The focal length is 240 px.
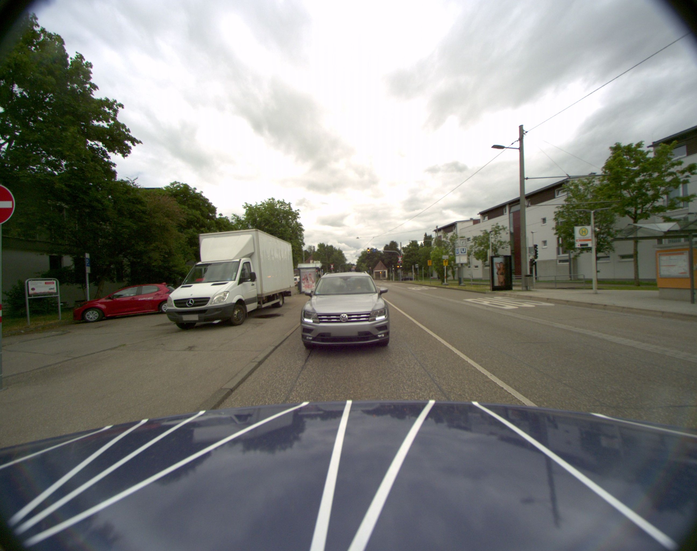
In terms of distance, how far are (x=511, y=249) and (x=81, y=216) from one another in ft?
139

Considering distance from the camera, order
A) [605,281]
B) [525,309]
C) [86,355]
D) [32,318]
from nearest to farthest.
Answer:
1. [86,355]
2. [525,309]
3. [32,318]
4. [605,281]

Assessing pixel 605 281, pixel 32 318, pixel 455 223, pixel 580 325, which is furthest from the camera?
pixel 455 223

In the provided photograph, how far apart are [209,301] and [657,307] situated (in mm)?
14259

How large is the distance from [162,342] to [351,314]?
5361 mm

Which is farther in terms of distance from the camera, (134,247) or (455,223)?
(455,223)

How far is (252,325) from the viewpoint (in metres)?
8.52

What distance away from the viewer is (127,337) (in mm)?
7386

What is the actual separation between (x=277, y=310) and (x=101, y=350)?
20.9 feet

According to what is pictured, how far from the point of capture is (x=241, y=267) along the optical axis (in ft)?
28.1

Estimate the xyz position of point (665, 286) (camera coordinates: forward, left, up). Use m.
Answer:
(8.73, -11.24, -0.31)

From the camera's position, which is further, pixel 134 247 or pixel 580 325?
pixel 134 247

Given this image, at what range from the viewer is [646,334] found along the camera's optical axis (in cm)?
597

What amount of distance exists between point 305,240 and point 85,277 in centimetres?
3895

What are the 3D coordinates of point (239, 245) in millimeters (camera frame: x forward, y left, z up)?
(8964, 4023, 1208)

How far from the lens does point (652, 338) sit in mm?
5708

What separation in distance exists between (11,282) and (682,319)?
28.6m

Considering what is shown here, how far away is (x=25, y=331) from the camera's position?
953cm

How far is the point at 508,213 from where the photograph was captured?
34.2 meters

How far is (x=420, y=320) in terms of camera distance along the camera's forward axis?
8496 mm

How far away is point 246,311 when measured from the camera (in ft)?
27.7

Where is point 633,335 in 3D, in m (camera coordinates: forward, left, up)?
(5.93, -6.88, -1.39)

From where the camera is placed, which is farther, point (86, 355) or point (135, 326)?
point (135, 326)
